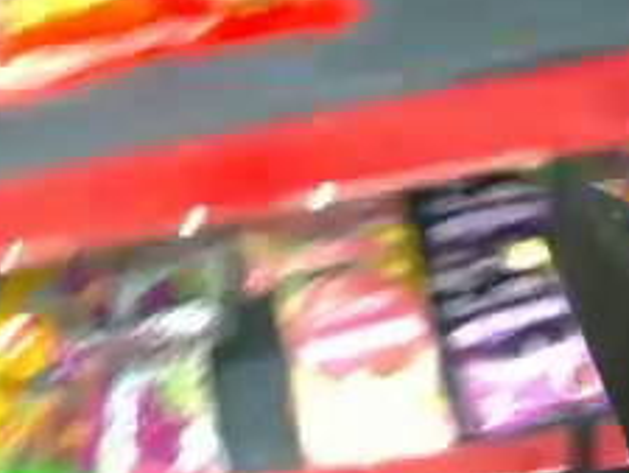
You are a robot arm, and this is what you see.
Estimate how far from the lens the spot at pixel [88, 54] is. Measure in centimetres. Roughly 42.2 centimetres.
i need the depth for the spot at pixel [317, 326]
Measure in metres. Roughly 0.770 metres.
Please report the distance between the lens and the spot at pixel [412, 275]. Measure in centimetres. Roughly 79.1 centimetres.
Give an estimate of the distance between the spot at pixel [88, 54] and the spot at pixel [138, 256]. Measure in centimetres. Roughly 44.5 centimetres.
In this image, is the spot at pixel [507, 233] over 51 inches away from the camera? No.
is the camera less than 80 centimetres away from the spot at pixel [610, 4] Yes.
